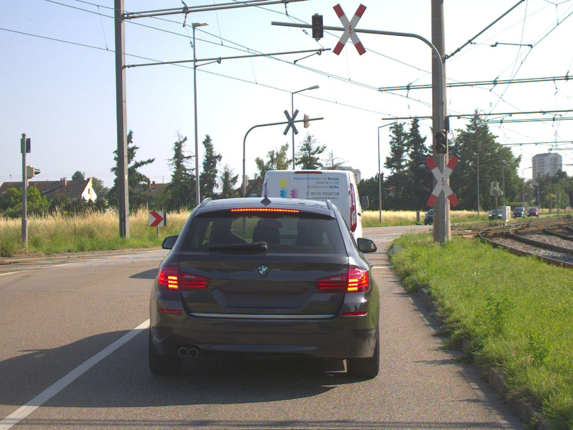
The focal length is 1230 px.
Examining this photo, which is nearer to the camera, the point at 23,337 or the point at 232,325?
the point at 232,325

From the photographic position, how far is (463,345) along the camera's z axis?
12.0 m

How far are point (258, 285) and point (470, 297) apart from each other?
22.6ft

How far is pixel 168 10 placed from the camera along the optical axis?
129 ft

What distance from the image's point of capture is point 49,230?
36.7m

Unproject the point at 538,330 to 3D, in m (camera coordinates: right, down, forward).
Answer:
(2.26, 1.03, 11.03)

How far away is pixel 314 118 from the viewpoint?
59.2 meters

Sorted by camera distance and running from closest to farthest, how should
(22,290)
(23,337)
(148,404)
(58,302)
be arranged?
(148,404)
(23,337)
(58,302)
(22,290)

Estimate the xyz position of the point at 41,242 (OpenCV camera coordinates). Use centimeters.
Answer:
(-688, 77, 3452)

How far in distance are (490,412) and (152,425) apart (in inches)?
94.3

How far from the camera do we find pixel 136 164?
3985 cm

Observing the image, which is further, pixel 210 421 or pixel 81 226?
pixel 81 226

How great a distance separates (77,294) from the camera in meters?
17.9

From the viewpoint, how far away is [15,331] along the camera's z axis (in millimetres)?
13204

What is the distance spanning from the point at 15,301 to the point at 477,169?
15617mm

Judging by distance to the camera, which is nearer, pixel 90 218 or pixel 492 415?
pixel 492 415

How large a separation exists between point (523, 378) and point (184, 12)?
31163mm

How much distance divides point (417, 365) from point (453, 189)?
63.8ft

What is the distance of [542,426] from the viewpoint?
25.8 feet

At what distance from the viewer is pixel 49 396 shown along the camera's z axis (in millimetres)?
9229

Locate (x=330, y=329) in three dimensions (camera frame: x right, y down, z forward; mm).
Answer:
(321, 829, 8989)

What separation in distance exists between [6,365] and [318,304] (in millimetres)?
3247

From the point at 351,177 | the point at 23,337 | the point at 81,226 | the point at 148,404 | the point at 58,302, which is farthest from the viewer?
the point at 81,226
